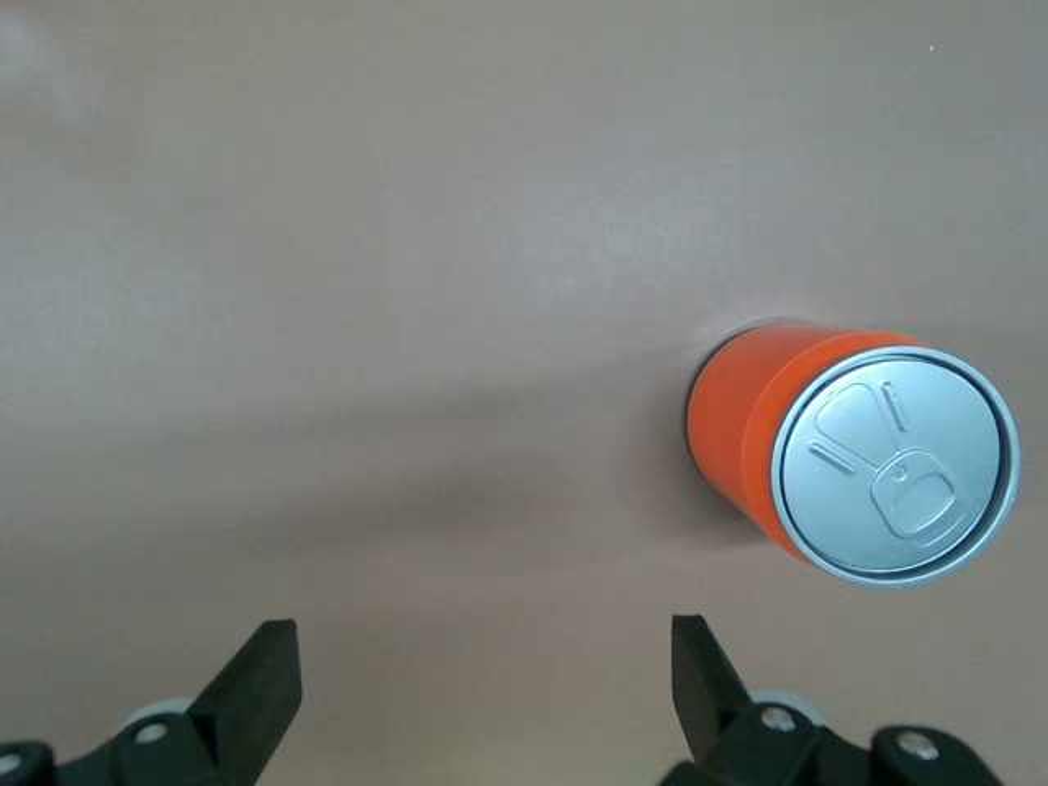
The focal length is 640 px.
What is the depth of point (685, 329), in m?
0.61
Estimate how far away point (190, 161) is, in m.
0.59
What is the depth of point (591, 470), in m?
0.64
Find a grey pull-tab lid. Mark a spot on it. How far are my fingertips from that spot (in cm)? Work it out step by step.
Where the fingertips would meet: pixel (486, 626), depth ≈ 16.4 cm
Grey pull-tab lid: pixel (896, 449), depth ≈ 41.8 cm
Ahead = object depth − fingertip depth = 41.8 − 16.4 = 25.4 cm
Right of the fingertips ≈ 25.6 cm
Down from the fingertips ≈ -2.4 cm
Total distance = √(ahead² + right² + down²) = √(25.4² + 25.6² + (-2.4)²) = 36.1 cm
